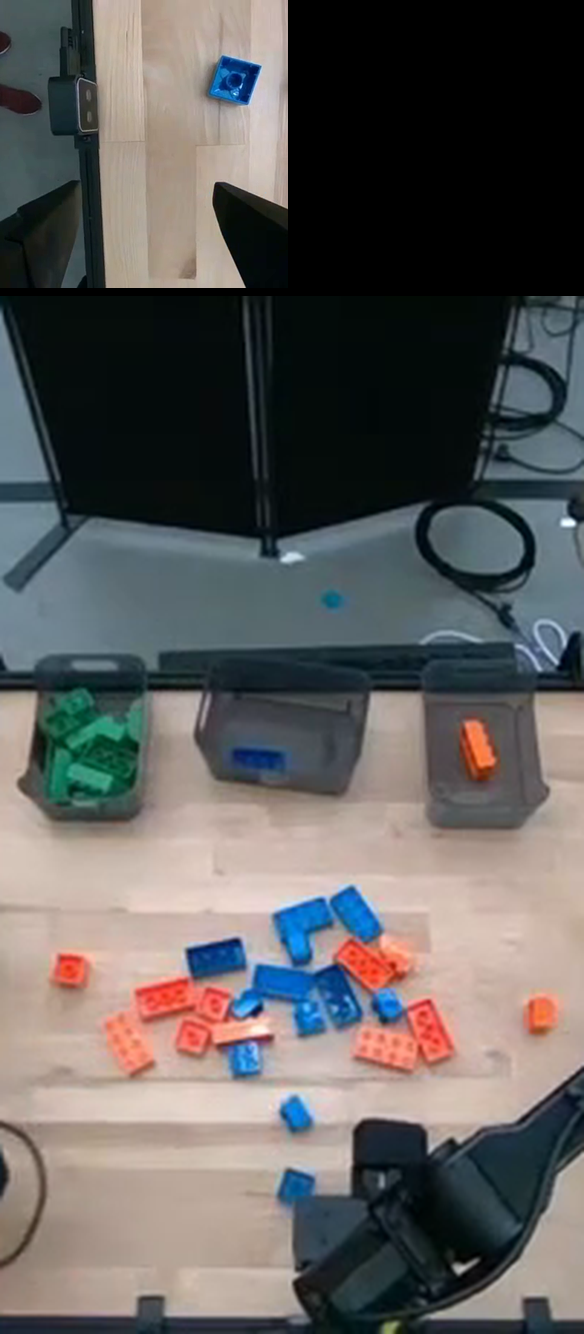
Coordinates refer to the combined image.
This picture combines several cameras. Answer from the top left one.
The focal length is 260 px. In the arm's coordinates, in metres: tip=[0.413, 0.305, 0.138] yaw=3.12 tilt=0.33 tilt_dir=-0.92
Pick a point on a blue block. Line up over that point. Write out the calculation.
Blue block: pixel (235, 80)
Where the gripper would land: (170, 151)
Error right in the picture ≈ 0.051 m
Error up in the picture ≈ 0.061 m
Picture right, in the arm's axes = (cos(yaw), sin(yaw)) = (cos(3.12), sin(3.12)) = (-1.000, 0.022)
Picture up, in the arm's axes = (-sin(yaw), cos(yaw)) = (-0.022, -1.000)
Move = error right × picture right + error up × picture up = 0.051 × (-1.000, 0.022) + 0.061 × (-0.022, -1.000) = (-0.052, -0.060) m
New position = tip + move = (0.413, 0.305) + (-0.052, -0.060) = (0.361, 0.245) m
Length of the move = √((-0.052)² + (-0.060)²) = 0.079 m
Already lined up (within 0.02 m)? 0.079 ≥ 0.02, so no
